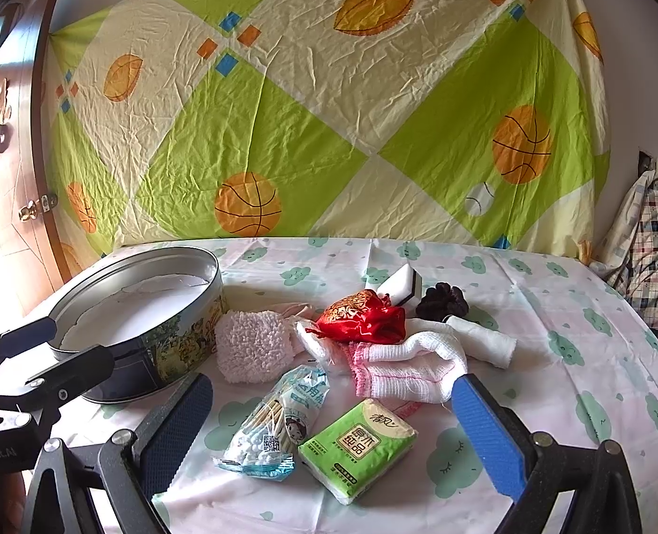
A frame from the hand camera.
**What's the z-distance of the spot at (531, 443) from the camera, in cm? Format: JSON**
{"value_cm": 5.5}

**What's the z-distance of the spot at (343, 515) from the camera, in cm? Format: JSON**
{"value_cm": 13.4}

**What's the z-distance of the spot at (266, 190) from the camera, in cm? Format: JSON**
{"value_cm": 54.2}

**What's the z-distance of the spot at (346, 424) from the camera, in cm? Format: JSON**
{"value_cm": 17.6}

